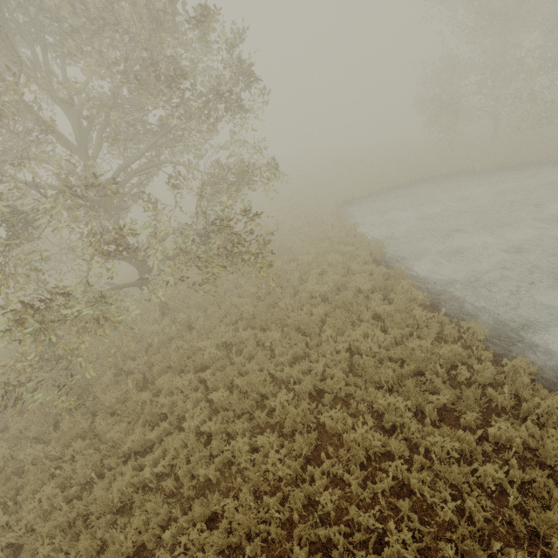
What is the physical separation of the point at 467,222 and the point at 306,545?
14.9 m

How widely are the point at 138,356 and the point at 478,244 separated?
14136mm

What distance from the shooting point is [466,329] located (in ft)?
24.3

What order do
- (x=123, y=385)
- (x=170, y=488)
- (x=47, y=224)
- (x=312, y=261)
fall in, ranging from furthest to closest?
(x=312, y=261)
(x=123, y=385)
(x=47, y=224)
(x=170, y=488)

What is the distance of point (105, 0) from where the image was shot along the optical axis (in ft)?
22.8

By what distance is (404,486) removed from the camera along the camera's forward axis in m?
4.83

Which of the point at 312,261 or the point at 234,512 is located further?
the point at 312,261

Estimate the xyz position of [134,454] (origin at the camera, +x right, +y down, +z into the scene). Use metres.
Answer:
(-3.54, 4.30, 6.84)

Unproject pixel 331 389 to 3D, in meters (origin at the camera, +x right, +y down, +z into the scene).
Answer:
(1.33, 2.79, 7.05)

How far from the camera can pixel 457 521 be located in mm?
4109

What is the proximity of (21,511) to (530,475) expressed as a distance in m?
10.2

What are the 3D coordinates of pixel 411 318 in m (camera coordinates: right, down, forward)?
(4.03, 1.20, 8.45)

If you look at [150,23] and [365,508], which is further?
[150,23]

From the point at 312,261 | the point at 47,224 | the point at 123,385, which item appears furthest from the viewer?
the point at 312,261

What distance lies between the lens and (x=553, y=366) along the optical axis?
21.4 ft

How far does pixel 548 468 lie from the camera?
14.9 feet

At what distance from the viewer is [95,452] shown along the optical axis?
6883 millimetres

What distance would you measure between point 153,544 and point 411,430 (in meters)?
5.30

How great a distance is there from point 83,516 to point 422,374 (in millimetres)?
8221

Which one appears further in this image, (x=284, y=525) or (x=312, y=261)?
(x=312, y=261)

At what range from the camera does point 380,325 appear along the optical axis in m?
8.80

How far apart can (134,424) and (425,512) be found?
6885 millimetres

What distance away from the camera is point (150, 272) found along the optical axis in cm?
1052
